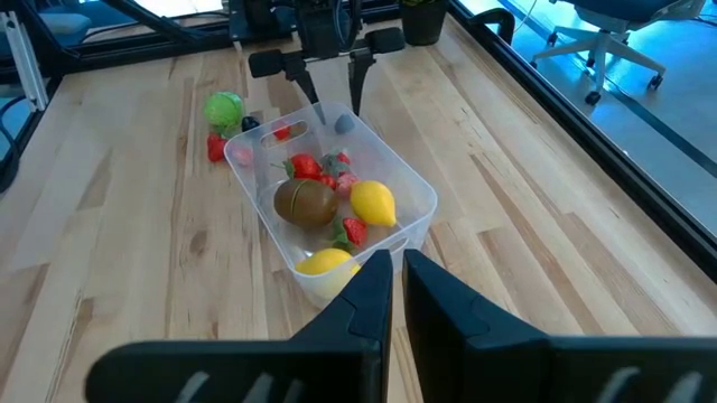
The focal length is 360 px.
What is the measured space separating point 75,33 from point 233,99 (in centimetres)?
40.2

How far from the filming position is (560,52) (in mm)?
2063

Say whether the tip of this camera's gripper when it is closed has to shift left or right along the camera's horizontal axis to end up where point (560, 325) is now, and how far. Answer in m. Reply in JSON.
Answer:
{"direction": "right", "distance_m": 0.162}

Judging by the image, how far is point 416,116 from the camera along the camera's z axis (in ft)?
1.70

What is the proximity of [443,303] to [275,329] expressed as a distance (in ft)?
0.96

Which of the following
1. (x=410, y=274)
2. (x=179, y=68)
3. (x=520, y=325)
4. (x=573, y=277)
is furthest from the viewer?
(x=179, y=68)

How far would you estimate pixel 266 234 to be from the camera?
15.66 inches

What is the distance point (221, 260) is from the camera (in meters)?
0.38

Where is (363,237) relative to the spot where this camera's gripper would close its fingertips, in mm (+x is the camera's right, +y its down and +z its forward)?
(-13, 16, 235)

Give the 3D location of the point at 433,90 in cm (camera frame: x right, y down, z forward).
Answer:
(10.3, -17.0, 55.8)

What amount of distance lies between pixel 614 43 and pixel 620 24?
170 mm

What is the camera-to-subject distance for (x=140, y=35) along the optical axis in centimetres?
69.1

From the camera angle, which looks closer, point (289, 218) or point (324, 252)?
point (324, 252)

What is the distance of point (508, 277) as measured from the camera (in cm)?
35.3

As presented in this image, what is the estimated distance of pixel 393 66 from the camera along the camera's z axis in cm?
60.6

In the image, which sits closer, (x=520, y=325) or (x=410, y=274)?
(x=520, y=325)

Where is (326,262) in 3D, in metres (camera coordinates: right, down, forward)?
(-0.031, 0.049, 0.294)

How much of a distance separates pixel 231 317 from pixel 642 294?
38.2 cm

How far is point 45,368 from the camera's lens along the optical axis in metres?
0.32

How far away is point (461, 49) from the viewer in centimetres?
63.3

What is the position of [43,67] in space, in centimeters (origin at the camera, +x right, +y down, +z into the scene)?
(-55.4, -22.9, 62.0)

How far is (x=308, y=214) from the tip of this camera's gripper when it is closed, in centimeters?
25.3

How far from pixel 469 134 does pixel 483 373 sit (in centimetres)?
46.6

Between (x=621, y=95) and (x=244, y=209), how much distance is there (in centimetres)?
218.3

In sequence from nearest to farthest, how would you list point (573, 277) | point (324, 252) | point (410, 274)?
point (410, 274) < point (324, 252) < point (573, 277)

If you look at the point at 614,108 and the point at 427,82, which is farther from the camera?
the point at 614,108

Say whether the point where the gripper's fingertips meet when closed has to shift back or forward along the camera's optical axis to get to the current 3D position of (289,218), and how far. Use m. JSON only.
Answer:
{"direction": "forward", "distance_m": 0.250}
